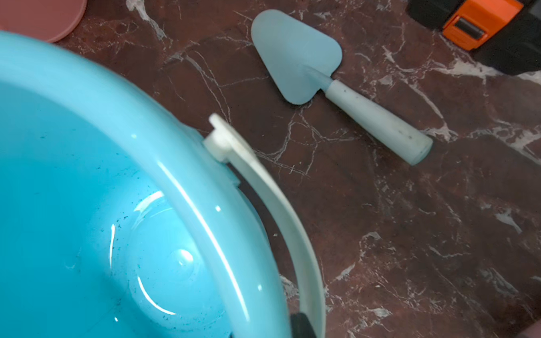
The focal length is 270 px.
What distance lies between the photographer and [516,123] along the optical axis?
261mm

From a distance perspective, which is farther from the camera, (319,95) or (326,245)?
(319,95)

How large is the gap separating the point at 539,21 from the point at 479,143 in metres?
0.099

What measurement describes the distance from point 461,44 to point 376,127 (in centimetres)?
11.9

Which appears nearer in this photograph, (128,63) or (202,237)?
(202,237)

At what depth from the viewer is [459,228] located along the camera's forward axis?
251 millimetres

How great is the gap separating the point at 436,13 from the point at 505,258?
0.218 meters

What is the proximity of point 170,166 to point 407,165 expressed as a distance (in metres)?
0.252

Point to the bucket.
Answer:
(242, 264)

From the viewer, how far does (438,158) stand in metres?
0.261

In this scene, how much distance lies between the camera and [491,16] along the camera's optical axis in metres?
0.220

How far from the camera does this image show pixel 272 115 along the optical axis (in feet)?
0.904

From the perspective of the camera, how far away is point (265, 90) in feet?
0.916

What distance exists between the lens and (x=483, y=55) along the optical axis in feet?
0.833

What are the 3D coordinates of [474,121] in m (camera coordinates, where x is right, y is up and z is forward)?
(0.199, 0.043, 0.263)

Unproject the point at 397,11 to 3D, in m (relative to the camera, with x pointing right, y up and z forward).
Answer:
(0.133, 0.153, 0.283)

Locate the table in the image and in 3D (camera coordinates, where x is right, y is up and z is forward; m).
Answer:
[434,227], at (0.153, -0.051, 0.252)

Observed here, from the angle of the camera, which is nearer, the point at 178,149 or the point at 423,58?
the point at 178,149

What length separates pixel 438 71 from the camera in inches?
10.72
